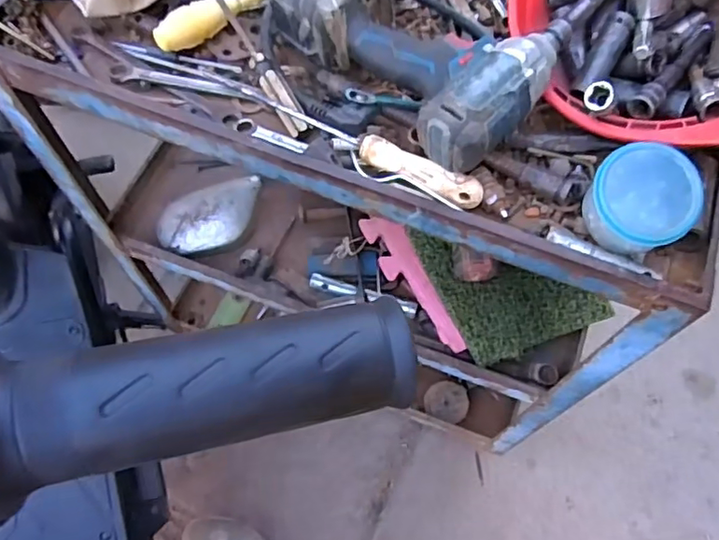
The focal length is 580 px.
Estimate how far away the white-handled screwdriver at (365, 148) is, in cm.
48.1
